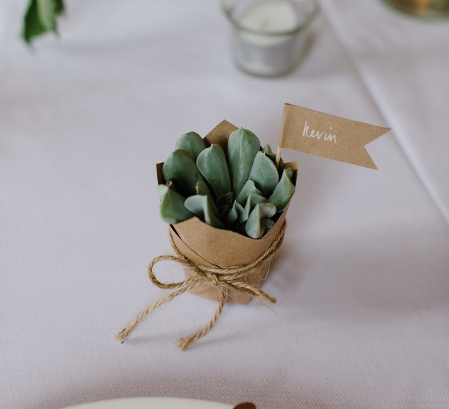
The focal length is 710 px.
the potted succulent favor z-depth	0.389 m
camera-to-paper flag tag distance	0.375 m
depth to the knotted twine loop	0.393 m
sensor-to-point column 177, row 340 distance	0.418 m
